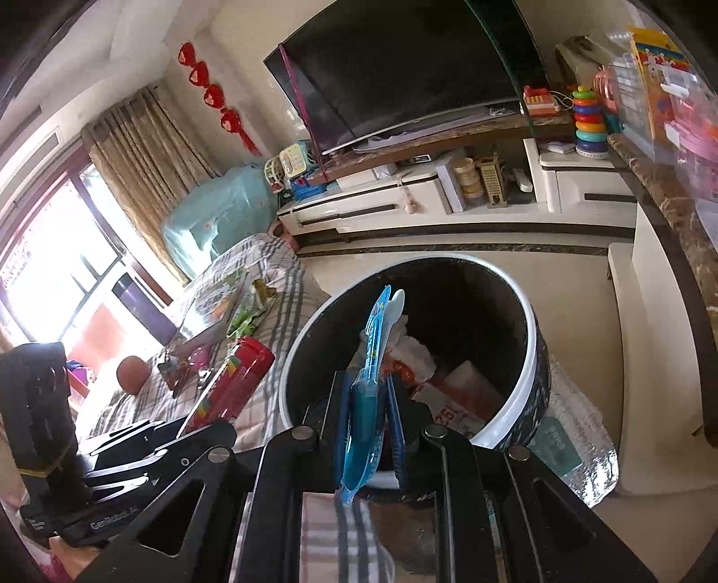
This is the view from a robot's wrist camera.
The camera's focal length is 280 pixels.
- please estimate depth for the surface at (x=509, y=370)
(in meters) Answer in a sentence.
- The surface at (x=509, y=370) appears at a camera distance of 0.221 m.
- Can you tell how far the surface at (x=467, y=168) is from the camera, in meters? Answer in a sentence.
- In this image, the depth of the surface at (x=467, y=168) is roughly 0.903 m.
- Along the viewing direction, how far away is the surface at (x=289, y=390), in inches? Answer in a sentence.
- Relative to the camera, the surface at (x=289, y=390) sits at a depth of 8.4 in.
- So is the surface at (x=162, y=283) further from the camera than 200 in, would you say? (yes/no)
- no
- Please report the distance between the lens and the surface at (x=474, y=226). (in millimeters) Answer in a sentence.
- From where the picture was taken, the surface at (x=474, y=226) is about 1045 mm away.
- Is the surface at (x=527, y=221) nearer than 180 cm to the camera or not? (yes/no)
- yes
